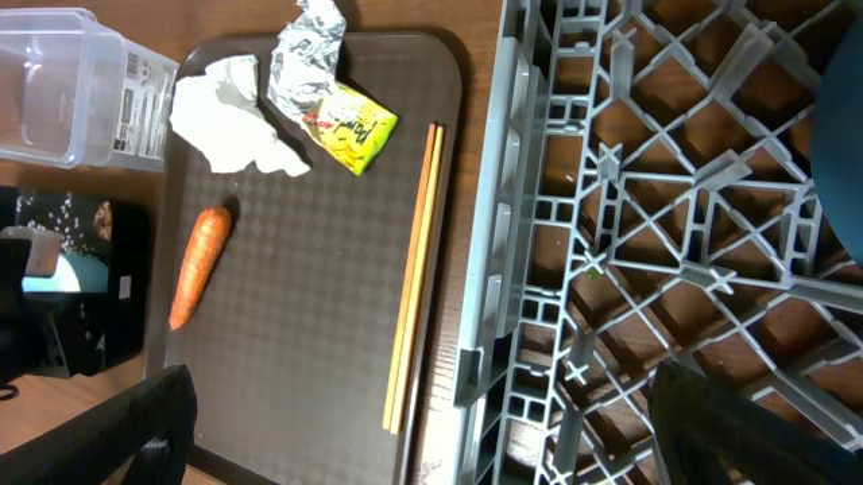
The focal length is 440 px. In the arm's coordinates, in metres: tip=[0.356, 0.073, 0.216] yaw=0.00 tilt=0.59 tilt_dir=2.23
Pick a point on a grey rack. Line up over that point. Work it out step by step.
Grey rack: pixel (533, 216)
Where the gripper would land: (550, 302)
Error right in the picture ≈ -0.010 m
Error up in the picture ≈ 0.057 m
Picture right, in the arm's axes = (cos(yaw), sin(yaw)) = (cos(0.00), sin(0.00)) = (1.000, 0.000)
Picture up, in the arm's axes = (-sin(yaw), cos(yaw)) = (0.000, 1.000)
Move = error right * picture right + error up * picture up = -0.010 * (1.000, 0.000) + 0.057 * (0.000, 1.000) = (-0.010, 0.057) m
Goal = tip + move = (0.356, 0.073) + (-0.010, 0.057) = (0.346, 0.130) m
Distance to move = sqrt((-0.010)^2 + 0.057^2) = 0.058 m
Lined up to begin with (within 0.02 m)? 0.058 >= 0.02, so no
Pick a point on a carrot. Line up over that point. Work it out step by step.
Carrot: pixel (200, 264)
Where the gripper would land: (550, 302)
Error right in the picture ≈ -0.311 m
Error up in the picture ≈ 0.021 m
Picture right, in the arm's axes = (cos(yaw), sin(yaw)) = (cos(0.00), sin(0.00)) = (1.000, 0.000)
Picture up, in the arm's axes = (-sin(yaw), cos(yaw)) = (0.000, 1.000)
Move = error right * picture right + error up * picture up = -0.311 * (1.000, 0.000) + 0.021 * (0.000, 1.000) = (-0.311, 0.021) m
Goal = tip + move = (0.356, 0.073) + (-0.311, 0.021) = (0.045, 0.094) m
Distance to move = sqrt((-0.311)^2 + 0.021^2) = 0.312 m
Lined up to begin with (within 0.02 m)? 0.312 >= 0.02, so no
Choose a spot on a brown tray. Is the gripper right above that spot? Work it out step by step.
Brown tray: pixel (310, 310)
Where the gripper would land: (550, 302)
Error right in the picture ≈ -0.201 m
Error up in the picture ≈ -0.017 m
Picture right, in the arm's axes = (cos(yaw), sin(yaw)) = (cos(0.00), sin(0.00)) = (1.000, 0.000)
Picture up, in the arm's axes = (-sin(yaw), cos(yaw)) = (0.000, 1.000)
Move = error right * picture right + error up * picture up = -0.201 * (1.000, 0.000) + (-0.017) * (0.000, 1.000) = (-0.201, -0.017) m
Goal = tip + move = (0.356, 0.073) + (-0.201, -0.017) = (0.155, 0.056) m
Distance to move = sqrt((-0.201)^2 + (-0.017)^2) = 0.202 m
Lined up (within 0.02 m)? 0.202 >= 0.02, so no
